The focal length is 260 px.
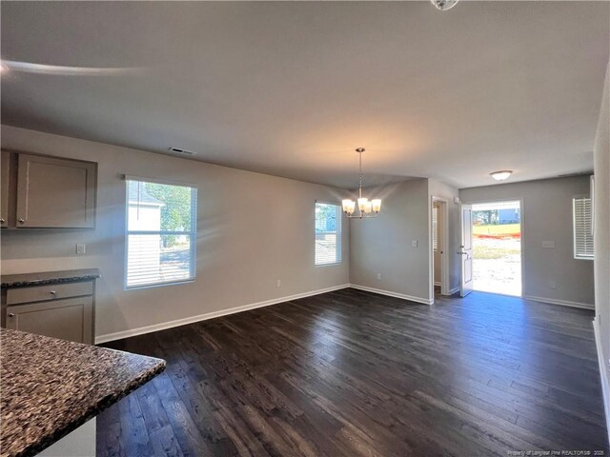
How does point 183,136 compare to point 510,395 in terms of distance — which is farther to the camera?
point 183,136

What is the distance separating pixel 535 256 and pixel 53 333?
740cm

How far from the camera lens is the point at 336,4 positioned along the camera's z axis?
1.22 metres

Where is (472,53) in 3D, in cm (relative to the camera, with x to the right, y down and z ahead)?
(100, -105, 155)

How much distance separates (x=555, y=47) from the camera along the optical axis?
1489mm

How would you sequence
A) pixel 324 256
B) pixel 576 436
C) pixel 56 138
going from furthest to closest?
1. pixel 324 256
2. pixel 56 138
3. pixel 576 436

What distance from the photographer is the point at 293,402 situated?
6.86 ft

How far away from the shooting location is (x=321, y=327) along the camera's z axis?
12.3ft

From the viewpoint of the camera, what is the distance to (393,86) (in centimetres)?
188

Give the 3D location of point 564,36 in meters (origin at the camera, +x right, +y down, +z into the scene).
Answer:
(1.42, -1.05, 1.41)

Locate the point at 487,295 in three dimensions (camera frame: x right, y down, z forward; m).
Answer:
(3.88, 1.43, 5.51)

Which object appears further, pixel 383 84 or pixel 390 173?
pixel 390 173

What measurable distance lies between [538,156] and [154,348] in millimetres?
5473

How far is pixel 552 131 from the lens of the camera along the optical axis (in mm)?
2691

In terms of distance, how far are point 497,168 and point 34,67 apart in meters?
5.48

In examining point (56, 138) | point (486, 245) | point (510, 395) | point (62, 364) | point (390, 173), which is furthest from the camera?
point (486, 245)

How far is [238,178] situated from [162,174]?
1157 millimetres

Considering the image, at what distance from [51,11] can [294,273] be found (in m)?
4.54

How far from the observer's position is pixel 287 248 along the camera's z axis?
5090mm

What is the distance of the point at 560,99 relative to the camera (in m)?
2.05

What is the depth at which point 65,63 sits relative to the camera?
166 cm

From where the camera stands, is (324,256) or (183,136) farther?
(324,256)

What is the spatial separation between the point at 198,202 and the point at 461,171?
14.3 ft
